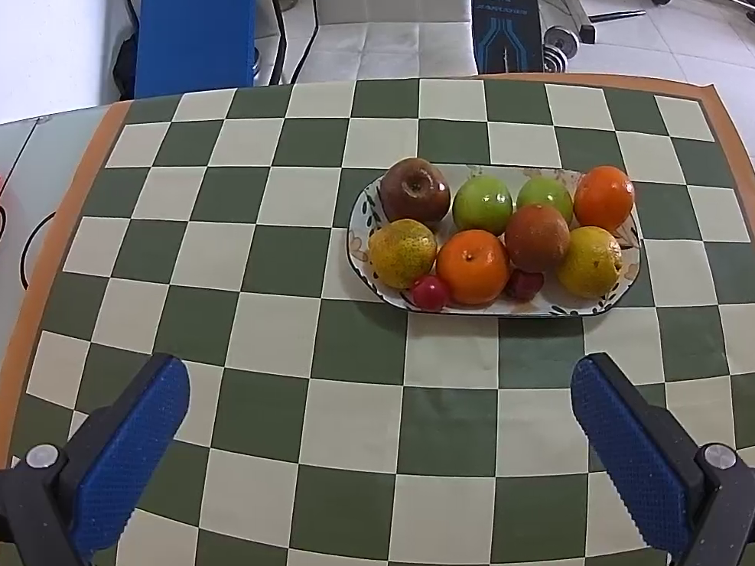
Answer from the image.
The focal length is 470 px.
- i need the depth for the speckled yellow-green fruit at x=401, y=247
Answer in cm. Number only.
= 36.8
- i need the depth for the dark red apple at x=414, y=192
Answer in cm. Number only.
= 39.9
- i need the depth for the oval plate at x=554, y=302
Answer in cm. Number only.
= 38.2
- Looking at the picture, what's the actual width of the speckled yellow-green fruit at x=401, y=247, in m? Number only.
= 0.055
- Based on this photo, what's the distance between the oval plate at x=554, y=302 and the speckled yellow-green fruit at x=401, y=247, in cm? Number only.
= 14.4
